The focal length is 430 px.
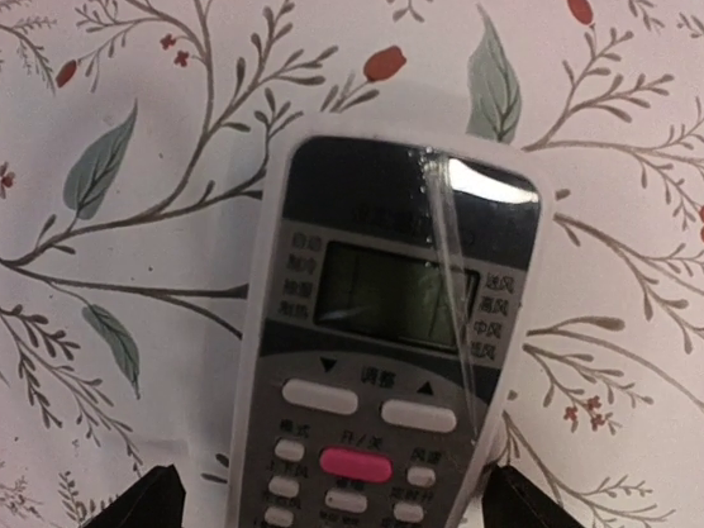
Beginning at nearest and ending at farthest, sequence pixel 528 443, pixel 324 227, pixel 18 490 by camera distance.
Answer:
1. pixel 324 227
2. pixel 528 443
3. pixel 18 490

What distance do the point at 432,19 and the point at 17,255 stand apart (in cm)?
12.8

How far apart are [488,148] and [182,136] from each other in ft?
0.220

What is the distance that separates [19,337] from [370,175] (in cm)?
11.6

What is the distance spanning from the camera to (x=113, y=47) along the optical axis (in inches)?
3.57

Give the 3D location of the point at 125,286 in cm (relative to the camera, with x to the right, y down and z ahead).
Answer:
(-5.7, 0.6, 9.8)

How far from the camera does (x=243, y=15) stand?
87mm

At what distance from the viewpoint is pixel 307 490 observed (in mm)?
82

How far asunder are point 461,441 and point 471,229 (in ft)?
0.133

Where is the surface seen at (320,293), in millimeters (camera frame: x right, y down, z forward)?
(-5, 5, 75)

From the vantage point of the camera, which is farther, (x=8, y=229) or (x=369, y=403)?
(x=8, y=229)

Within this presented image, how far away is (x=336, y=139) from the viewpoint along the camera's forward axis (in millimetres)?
72

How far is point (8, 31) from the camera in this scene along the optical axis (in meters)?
0.093

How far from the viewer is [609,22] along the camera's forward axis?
0.080m

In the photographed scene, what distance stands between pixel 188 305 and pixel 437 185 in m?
0.064

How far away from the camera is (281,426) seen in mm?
80

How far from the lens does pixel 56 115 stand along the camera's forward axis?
94 mm

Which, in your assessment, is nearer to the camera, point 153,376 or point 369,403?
point 369,403

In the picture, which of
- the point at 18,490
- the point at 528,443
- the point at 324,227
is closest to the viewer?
the point at 324,227

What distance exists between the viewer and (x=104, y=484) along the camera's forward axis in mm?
108

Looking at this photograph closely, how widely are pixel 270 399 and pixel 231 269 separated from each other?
0.032 m

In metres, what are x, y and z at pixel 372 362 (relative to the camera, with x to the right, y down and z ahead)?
(0.004, 0.018, 0.076)
